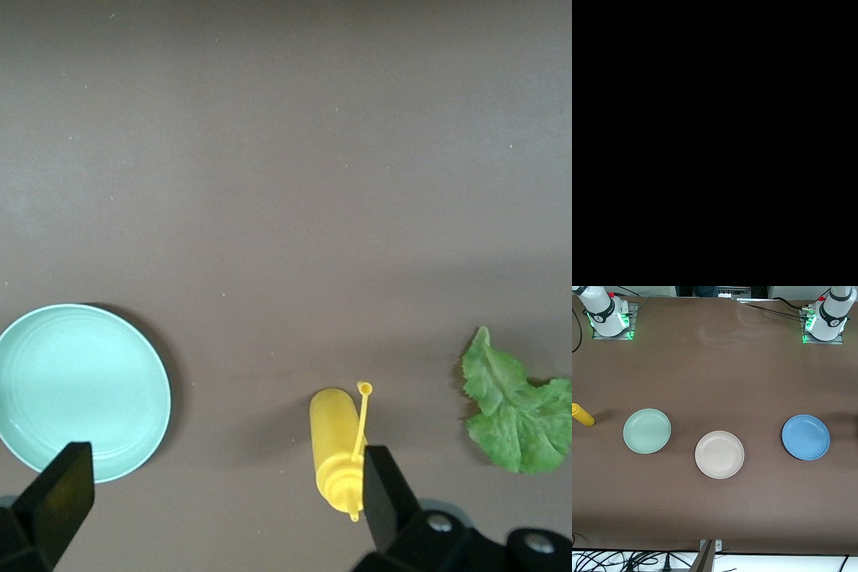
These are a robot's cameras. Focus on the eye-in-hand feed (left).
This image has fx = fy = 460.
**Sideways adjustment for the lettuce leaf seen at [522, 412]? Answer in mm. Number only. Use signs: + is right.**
+280

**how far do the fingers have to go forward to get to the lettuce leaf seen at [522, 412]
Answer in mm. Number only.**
292

